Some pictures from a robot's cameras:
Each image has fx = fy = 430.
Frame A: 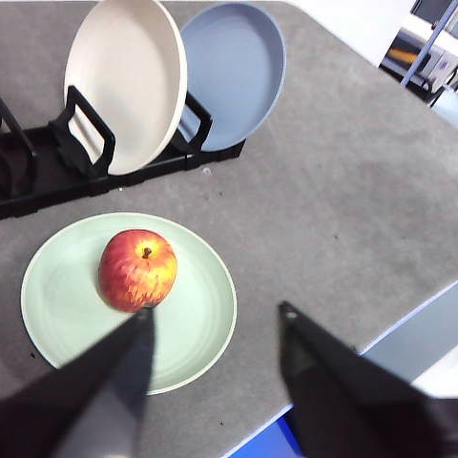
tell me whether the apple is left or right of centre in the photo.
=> left
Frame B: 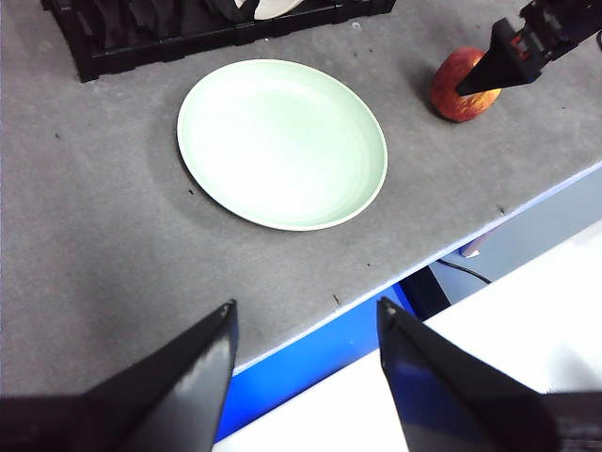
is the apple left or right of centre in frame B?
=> right
